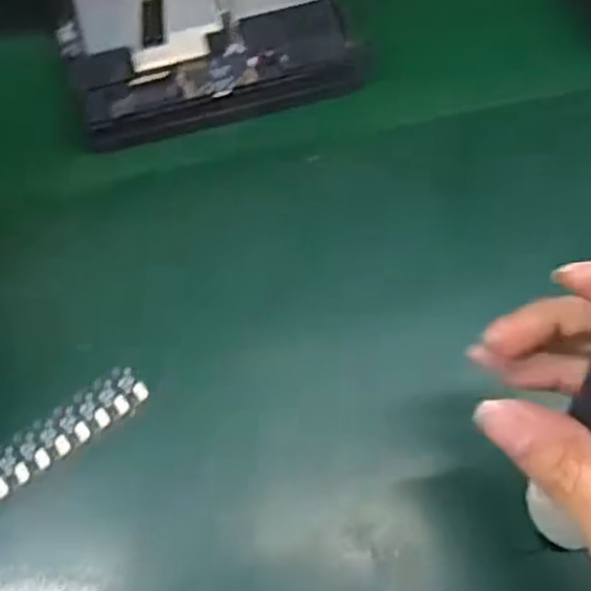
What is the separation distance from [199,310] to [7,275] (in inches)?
4.02

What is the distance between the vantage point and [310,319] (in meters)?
0.43

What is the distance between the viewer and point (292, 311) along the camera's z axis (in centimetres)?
43.0

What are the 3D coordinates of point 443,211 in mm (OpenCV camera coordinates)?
(79, -45, 399)

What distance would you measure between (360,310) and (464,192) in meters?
0.09

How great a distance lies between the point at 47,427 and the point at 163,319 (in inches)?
3.91

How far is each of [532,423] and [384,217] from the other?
0.687 feet

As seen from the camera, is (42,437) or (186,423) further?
(186,423)

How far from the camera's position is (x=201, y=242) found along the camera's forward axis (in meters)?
0.42

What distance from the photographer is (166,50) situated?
39.8 centimetres

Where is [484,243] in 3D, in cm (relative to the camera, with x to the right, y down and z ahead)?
(9.8, -2.7, 38.9)

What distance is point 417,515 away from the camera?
16.95 inches

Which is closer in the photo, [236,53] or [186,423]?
[236,53]

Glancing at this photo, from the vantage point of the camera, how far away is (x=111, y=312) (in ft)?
1.36

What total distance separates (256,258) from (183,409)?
0.09 m

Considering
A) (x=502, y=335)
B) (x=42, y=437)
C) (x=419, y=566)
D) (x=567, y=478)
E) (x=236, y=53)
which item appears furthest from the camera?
(x=419, y=566)

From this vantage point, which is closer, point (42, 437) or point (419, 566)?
point (42, 437)

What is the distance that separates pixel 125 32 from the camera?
1.331 feet

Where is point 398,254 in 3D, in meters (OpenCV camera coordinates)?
(0.056, -0.022, 0.412)

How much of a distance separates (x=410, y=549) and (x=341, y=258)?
17.1 cm

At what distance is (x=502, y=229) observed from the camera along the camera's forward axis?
384 mm

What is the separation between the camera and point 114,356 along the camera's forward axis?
0.42 metres

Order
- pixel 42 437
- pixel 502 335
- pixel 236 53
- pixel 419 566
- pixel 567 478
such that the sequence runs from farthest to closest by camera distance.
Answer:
pixel 419 566
pixel 236 53
pixel 42 437
pixel 502 335
pixel 567 478
